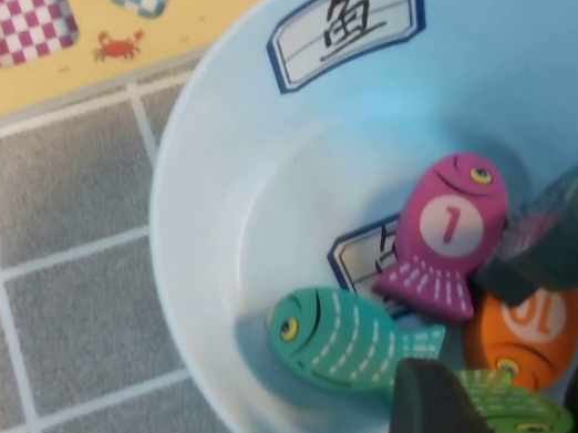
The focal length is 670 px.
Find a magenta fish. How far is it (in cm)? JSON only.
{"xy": [445, 235], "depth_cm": 15.9}
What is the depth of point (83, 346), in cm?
16.6
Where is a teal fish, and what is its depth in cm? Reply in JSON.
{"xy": [340, 336], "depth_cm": 15.1}
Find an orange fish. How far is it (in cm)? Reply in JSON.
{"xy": [528, 331], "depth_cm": 15.4}
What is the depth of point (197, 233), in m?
0.147
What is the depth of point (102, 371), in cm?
16.5
